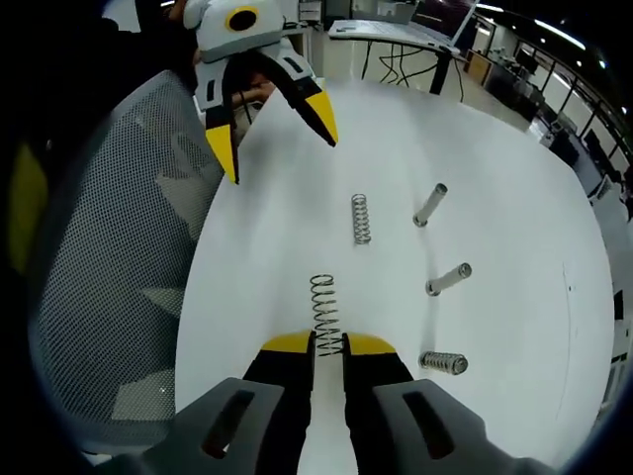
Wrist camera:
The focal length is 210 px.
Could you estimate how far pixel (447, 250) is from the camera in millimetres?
200 mm
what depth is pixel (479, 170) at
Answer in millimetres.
259 mm
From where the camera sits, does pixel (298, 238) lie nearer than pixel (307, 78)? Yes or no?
no
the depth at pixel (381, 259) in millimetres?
197 mm
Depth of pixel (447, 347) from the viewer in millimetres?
157 mm
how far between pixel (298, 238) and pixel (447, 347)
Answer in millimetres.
185 mm
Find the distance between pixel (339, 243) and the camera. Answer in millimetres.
205 mm
